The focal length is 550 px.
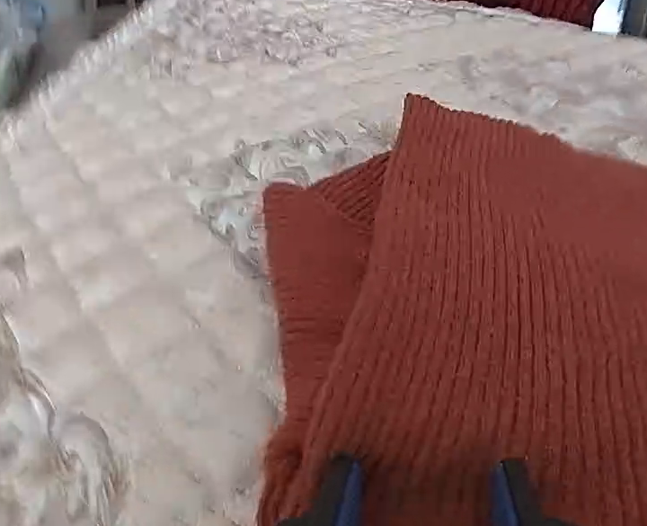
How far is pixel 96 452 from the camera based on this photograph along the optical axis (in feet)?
0.454

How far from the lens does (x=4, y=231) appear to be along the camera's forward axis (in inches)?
8.43

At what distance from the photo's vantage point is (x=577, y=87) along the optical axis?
32.9 cm

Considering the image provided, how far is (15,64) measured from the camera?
0.352 m

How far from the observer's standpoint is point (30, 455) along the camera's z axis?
13.7cm

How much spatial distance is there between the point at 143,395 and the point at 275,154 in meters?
0.135

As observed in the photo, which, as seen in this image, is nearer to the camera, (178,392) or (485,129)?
(178,392)

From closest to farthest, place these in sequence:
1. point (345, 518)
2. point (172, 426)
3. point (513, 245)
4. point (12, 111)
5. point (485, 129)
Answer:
point (345, 518) < point (172, 426) < point (513, 245) < point (485, 129) < point (12, 111)

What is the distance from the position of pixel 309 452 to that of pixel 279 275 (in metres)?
0.062

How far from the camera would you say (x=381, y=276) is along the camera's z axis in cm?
15.3

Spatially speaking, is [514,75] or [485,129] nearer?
[485,129]

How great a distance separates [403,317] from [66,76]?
321 mm

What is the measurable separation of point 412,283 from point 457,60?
252 millimetres

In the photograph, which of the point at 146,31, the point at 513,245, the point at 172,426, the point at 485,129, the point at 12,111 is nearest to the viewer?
the point at 172,426

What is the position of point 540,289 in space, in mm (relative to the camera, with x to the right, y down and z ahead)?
(63, 7, 152)

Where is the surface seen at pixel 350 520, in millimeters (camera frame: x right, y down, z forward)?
(4, 47, 95)

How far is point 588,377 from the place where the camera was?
127 millimetres

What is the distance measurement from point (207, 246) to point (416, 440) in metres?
0.116

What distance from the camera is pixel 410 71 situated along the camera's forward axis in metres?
0.330

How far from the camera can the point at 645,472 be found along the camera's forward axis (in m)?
0.107

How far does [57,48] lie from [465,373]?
1.486ft

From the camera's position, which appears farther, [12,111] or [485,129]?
[12,111]

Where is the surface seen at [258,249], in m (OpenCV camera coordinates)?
(-0.024, -0.005, 0.201)
